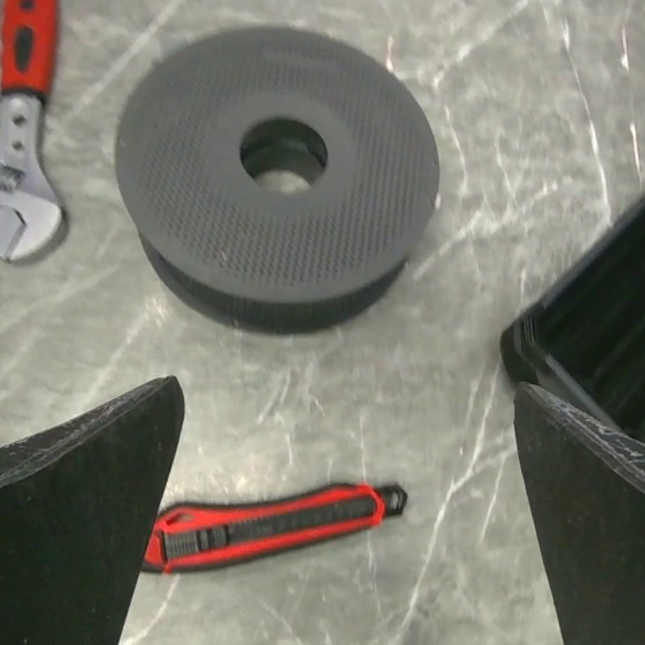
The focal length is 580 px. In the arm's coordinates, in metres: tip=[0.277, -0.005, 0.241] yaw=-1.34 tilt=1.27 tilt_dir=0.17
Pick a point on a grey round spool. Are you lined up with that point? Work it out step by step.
Grey round spool: at (265, 100)
Going straight down, the gripper lands at: (289, 486)
Error right in the image ≈ -0.034 m
Error up in the image ≈ 0.231 m
Image right, in the arm's axes = (cos(yaw), sin(yaw)) = (cos(-1.34), sin(-1.34)) = (0.229, -0.973)
Image up, in the arm's axes = (-sin(yaw), cos(yaw)) = (0.973, 0.229)
Move = error right * image right + error up * image up = -0.034 * (0.229, -0.973) + 0.231 * (0.973, 0.229) = (0.217, 0.086) m
Target = tip + move = (0.277, -0.005) + (0.217, 0.086) = (0.494, 0.081) m
Distance to move = sqrt(0.217^2 + 0.086^2) = 0.233 m
Lined up (within 0.02 m)? 0.233 >= 0.02, so no
